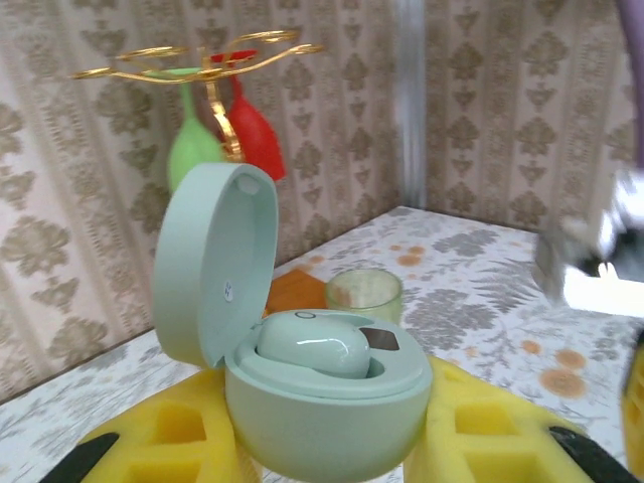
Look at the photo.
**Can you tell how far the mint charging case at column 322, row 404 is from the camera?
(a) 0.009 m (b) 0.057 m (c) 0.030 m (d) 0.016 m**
b

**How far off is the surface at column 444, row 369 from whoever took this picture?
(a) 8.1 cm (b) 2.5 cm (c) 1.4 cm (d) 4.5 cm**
a

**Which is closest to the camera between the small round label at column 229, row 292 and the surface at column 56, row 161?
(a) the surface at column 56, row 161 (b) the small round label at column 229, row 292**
b

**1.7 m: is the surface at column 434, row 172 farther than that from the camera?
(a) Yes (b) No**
b

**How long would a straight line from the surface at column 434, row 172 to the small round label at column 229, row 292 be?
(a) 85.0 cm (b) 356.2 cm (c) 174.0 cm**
a

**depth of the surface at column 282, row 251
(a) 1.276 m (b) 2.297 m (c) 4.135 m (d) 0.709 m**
d

